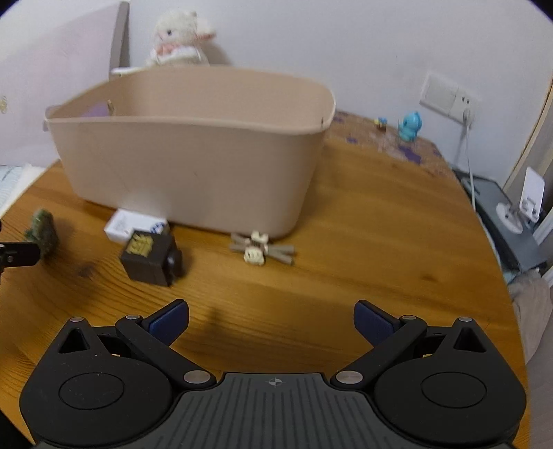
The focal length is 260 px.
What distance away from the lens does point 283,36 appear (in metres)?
0.46

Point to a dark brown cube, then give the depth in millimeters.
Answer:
(150, 257), 183 millimeters

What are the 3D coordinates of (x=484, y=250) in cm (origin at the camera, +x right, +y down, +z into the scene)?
(31.1, 1.0, 29.6)

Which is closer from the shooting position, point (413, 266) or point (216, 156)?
point (216, 156)

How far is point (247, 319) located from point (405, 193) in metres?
0.30

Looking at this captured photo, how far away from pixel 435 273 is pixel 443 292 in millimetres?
26

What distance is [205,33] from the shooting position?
39.9cm

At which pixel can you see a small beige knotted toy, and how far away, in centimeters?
(259,249), 22.8 centimeters

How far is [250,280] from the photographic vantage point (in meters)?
0.22

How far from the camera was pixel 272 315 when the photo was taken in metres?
0.20

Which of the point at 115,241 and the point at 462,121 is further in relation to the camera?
the point at 462,121

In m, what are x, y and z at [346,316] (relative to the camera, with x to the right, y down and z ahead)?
(0.059, 0.061, 0.208)

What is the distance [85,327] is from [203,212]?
0.16m

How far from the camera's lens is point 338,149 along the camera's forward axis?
40.7 cm

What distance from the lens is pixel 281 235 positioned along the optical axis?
0.799ft

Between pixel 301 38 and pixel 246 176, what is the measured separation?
0.51 meters

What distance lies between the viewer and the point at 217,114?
1.106 feet

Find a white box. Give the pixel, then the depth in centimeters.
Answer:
[133,223], 22.6 centimeters

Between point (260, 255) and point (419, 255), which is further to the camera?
point (419, 255)

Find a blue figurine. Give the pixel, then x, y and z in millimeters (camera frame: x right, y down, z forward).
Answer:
[410,126], at (302, -266, 486)

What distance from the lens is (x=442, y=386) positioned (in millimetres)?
47
